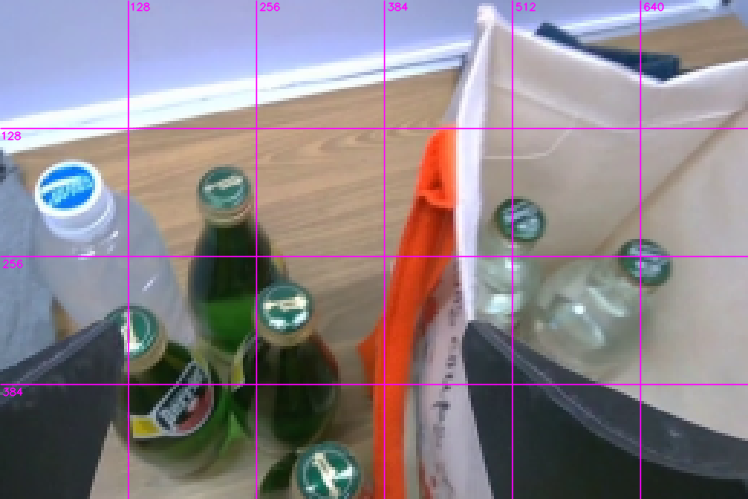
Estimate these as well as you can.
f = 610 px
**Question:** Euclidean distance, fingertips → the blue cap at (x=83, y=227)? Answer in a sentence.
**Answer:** The gap is 16.5 cm.

